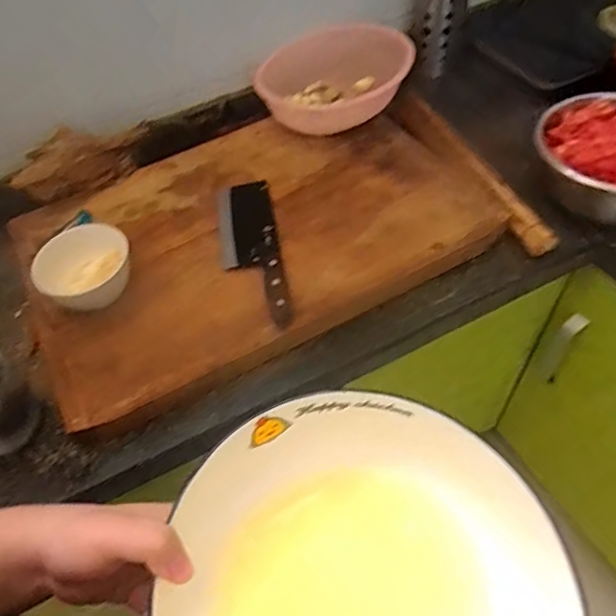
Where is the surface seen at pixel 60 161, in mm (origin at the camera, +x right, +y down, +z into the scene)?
(-411, -243, 847)

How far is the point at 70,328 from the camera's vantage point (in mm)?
689

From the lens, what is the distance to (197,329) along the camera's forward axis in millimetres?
687

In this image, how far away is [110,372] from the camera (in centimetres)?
65.4

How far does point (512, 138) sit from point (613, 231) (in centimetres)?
25.5

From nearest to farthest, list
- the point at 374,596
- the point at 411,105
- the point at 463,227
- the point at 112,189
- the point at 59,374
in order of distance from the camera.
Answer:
the point at 374,596 < the point at 59,374 < the point at 463,227 < the point at 112,189 < the point at 411,105

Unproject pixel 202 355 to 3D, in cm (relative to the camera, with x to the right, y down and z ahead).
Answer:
(-13.3, 6.0, 66.2)

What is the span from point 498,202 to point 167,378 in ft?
1.711

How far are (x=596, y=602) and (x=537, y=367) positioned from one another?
1.867ft

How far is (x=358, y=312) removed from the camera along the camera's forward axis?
72.0 centimetres

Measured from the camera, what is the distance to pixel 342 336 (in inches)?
28.01

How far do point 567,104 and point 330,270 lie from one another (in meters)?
0.452

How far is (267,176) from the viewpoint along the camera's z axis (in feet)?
2.795

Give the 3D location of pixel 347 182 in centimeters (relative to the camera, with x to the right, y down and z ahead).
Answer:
(6.0, -19.8, 84.0)

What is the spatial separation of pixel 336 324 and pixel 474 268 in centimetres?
21.6

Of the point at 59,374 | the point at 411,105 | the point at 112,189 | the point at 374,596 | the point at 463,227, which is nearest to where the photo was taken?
the point at 374,596

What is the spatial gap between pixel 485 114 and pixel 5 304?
34.53 inches

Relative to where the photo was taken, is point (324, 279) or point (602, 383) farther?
point (602, 383)

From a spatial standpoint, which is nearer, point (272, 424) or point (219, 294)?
point (272, 424)

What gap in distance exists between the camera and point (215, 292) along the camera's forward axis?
0.716m

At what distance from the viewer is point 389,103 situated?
924 mm

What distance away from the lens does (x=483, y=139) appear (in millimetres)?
992

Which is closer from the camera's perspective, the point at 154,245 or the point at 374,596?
the point at 374,596
